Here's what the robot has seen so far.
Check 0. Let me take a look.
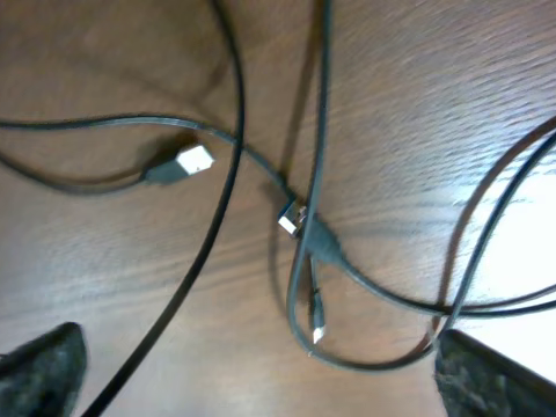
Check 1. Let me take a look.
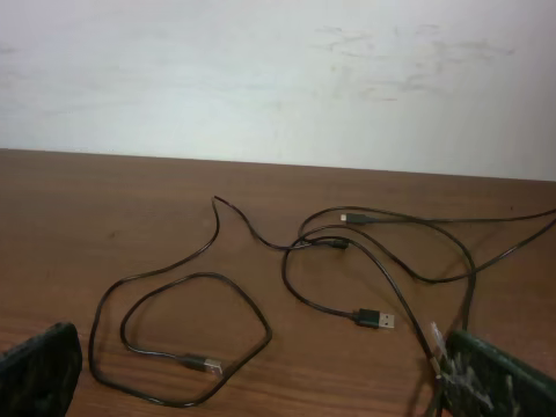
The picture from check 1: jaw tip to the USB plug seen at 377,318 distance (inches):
10
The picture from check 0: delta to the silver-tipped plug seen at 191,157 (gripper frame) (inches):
left 1; up 1; forward 4
